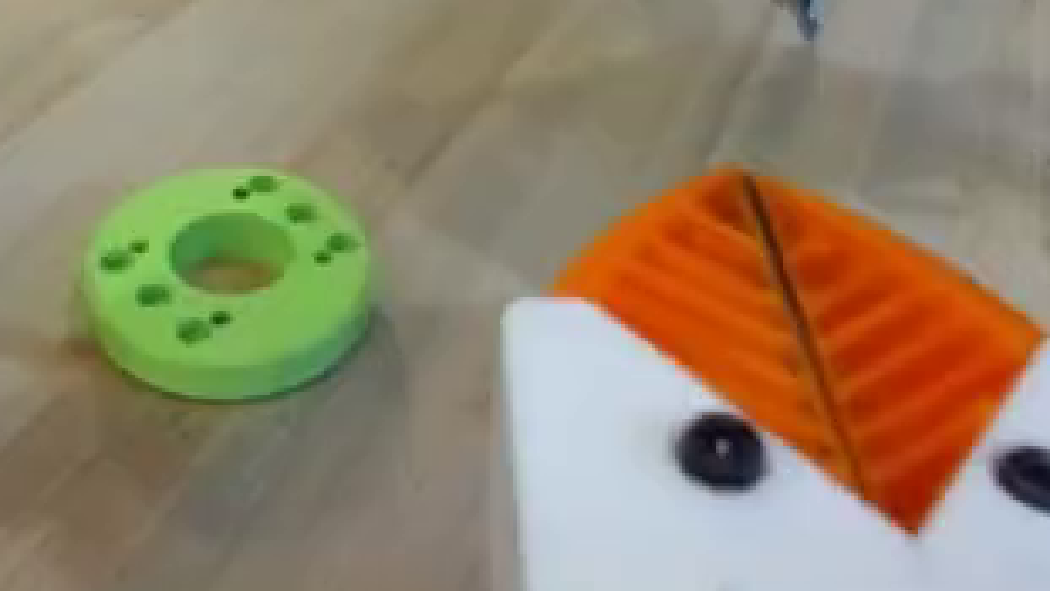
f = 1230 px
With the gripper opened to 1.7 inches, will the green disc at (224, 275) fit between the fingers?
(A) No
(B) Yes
A

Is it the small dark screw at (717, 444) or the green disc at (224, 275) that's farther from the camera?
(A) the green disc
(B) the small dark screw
A

